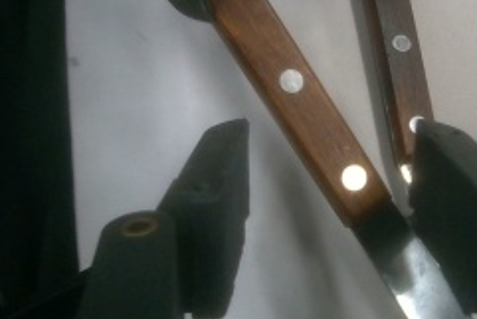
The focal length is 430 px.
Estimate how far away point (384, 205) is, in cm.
9.0
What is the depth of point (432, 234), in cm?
8.5
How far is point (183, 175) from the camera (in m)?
0.076
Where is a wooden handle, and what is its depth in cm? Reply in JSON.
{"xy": [250, 28], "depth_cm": 10.6}
